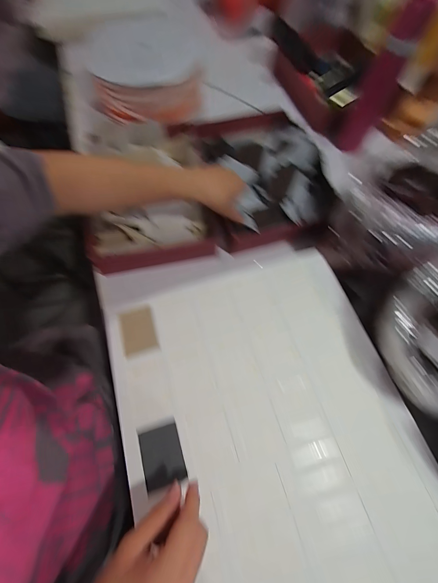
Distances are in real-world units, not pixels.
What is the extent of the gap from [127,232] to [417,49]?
589mm

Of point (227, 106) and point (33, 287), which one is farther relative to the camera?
point (33, 287)

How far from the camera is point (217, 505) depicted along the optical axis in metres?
0.300

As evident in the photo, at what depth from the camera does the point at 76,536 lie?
0.280 m

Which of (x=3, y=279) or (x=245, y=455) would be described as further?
(x=3, y=279)

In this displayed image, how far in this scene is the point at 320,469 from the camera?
0.986ft

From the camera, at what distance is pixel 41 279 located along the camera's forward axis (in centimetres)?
116.9

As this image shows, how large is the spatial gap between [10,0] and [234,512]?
1556 millimetres

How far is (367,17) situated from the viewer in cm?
63.6

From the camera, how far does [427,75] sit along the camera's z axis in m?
0.487

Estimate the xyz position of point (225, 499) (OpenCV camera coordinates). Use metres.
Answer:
(0.008, 0.242, 0.302)

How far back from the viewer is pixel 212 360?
35.2 cm

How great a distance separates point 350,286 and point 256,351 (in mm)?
193

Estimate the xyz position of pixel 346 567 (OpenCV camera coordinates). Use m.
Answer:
(0.132, 0.286, 0.270)

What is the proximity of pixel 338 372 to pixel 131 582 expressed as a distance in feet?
0.955

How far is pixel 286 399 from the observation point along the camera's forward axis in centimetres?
34.1

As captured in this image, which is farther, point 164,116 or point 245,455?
point 164,116

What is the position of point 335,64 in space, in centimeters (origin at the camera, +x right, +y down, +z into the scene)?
(27.9, -54.6, 62.2)

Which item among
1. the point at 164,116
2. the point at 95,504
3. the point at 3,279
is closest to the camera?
the point at 95,504

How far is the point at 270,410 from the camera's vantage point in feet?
1.113

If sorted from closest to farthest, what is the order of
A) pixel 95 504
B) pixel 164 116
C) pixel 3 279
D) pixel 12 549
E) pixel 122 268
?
pixel 12 549
pixel 95 504
pixel 122 268
pixel 164 116
pixel 3 279

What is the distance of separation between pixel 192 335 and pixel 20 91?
3.748ft

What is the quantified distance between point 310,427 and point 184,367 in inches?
6.97
